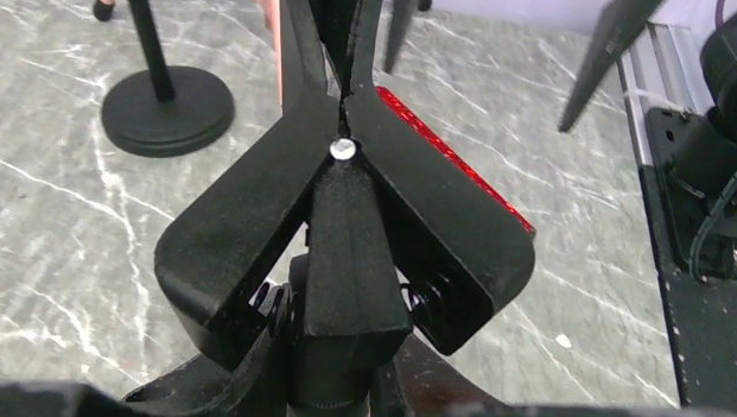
Seen from the camera, the spot at pixel (591, 324) lies further off than the spot at pixel (268, 258) by about 261 millimeters.
The depth at the spot at pixel (596, 261) is 389 millimeters.
Looking through the camera, the spot at pixel (687, 270) is about 385 millimeters away.
The real-world distance between the spot at pixel (687, 270) and the spot at pixel (210, 114) is approximately 403 millimeters.
Of the spot at pixel (129, 347) and the spot at pixel (551, 189), the one farther from the camera is the spot at pixel (551, 189).
The distance between the lens and the spot at pixel (210, 114) is 448 millimeters.
